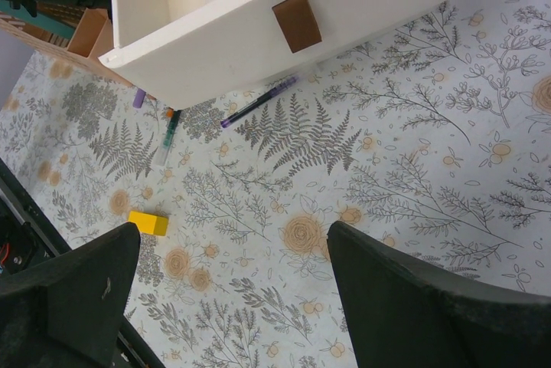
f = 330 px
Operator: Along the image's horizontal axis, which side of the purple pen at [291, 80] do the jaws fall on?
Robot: Left.
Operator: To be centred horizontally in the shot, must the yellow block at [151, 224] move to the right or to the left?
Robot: Right.
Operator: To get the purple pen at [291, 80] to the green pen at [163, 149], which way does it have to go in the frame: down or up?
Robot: Down.
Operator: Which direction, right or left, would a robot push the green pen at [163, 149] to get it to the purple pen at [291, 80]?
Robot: Right.
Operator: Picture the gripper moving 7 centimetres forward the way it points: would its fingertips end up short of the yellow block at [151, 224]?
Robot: Yes.
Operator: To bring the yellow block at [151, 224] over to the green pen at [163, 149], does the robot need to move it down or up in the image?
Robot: Up.
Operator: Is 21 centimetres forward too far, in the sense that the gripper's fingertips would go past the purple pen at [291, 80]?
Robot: No.
